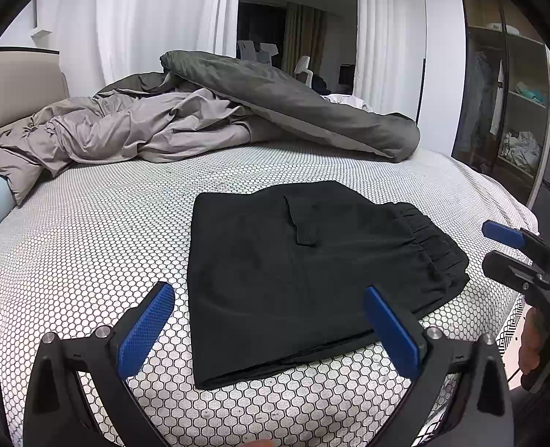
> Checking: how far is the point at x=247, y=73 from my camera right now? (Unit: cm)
64.4
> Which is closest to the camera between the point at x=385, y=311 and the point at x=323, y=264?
point at x=385, y=311
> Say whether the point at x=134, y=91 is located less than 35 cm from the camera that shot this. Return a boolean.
false
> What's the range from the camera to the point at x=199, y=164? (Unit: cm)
58.1
